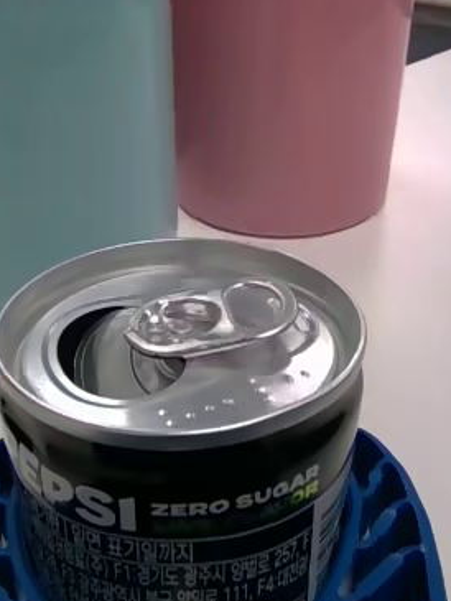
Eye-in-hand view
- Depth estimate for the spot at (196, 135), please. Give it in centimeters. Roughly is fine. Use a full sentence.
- Looking through the camera, the spot at (196, 135) is about 37 cm away.
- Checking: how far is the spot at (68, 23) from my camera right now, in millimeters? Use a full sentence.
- Looking through the camera, the spot at (68, 23) is about 212 mm away.
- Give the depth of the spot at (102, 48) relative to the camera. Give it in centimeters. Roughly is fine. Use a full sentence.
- The depth of the spot at (102, 48) is 23 cm.
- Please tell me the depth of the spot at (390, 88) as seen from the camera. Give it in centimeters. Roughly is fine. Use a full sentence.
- Measured from the camera, the spot at (390, 88) is 37 cm away.
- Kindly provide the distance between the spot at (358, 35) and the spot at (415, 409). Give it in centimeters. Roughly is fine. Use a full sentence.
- distance from the spot at (358, 35) to the spot at (415, 409) is roughly 19 cm
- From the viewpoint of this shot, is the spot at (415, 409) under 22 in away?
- Yes
